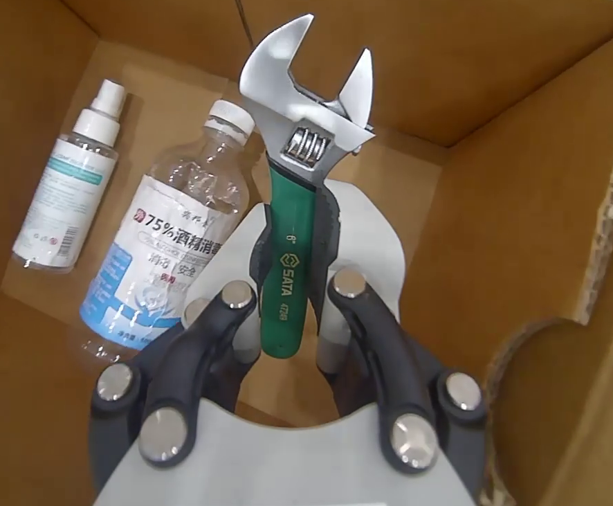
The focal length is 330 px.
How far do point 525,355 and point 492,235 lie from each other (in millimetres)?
51

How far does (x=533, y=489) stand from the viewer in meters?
0.088

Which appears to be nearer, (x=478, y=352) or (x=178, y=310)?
(x=478, y=352)

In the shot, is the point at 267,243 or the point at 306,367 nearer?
the point at 267,243

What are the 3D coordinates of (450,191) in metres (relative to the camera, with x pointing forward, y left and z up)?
(0.204, -0.087, 0.037)

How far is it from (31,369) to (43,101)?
0.599 feet

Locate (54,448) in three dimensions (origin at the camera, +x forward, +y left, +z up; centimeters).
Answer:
(14.9, 11.4, -8.9)

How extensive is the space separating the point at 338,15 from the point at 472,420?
0.149m

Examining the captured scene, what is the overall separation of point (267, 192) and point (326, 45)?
111 mm

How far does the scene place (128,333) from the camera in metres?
0.185

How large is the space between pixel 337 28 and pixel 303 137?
7.6 cm

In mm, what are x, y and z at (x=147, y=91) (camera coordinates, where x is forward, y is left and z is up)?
(236, 125, 123)

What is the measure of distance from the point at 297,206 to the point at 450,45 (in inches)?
3.68

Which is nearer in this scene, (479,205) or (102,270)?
(479,205)

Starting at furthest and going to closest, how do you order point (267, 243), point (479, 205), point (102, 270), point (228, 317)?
point (102, 270) → point (479, 205) → point (267, 243) → point (228, 317)

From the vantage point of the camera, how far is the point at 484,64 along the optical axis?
13.0 centimetres

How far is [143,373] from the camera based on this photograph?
7.4 centimetres

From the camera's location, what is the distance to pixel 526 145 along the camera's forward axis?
0.417 ft

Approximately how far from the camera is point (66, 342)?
22.5 cm

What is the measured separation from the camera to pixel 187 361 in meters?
0.072

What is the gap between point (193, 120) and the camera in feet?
0.778

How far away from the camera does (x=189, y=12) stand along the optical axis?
0.529 feet

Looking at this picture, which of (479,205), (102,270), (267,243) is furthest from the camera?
(102,270)
